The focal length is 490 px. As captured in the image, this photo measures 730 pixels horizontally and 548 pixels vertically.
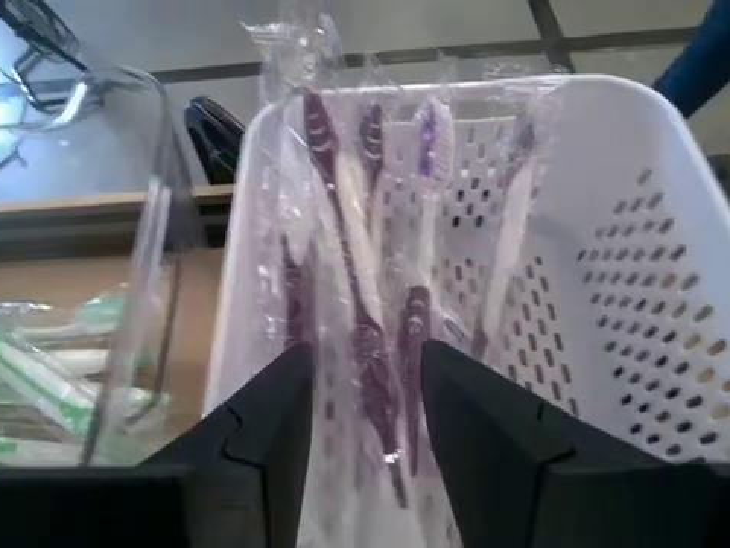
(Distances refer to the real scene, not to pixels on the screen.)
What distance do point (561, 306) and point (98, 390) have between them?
7.96 inches

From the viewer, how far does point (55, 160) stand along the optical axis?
1.44 meters

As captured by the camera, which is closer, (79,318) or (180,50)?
(79,318)

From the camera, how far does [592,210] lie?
213 millimetres

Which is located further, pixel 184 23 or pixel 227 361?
pixel 184 23

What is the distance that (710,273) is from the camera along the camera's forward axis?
0.16 metres

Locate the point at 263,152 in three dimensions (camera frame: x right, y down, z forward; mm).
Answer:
(-35, -42, 169)

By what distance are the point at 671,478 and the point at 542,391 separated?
17.8cm

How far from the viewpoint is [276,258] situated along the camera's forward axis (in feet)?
0.54

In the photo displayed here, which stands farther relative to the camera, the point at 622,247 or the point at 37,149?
the point at 37,149

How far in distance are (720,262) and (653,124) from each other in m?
0.05

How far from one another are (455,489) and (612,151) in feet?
0.51

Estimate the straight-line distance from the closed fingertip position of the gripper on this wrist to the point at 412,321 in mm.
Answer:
58

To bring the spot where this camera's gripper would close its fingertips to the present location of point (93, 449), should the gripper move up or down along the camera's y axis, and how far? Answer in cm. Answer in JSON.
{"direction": "down", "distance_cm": 4.7}

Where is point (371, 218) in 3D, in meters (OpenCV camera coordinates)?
(0.002, -0.019, 0.171)

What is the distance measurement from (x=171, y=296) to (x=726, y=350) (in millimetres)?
213

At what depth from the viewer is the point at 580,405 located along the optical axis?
0.674 ft

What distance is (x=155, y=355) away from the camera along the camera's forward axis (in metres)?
0.21

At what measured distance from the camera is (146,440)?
19.3cm

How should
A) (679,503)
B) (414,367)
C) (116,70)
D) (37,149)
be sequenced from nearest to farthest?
(679,503), (414,367), (37,149), (116,70)

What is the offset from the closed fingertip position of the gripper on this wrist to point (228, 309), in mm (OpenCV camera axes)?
(-41, -8, 27)

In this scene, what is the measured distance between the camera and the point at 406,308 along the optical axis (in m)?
0.17

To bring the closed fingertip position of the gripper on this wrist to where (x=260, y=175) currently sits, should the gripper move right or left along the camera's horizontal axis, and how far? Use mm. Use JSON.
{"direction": "left", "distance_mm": 38}

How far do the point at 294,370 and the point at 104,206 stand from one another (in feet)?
0.66

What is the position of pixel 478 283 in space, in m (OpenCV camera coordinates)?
(0.052, 0.005, 0.233)

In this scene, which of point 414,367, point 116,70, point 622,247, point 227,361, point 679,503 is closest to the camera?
point 679,503

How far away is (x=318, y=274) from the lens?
0.531 feet
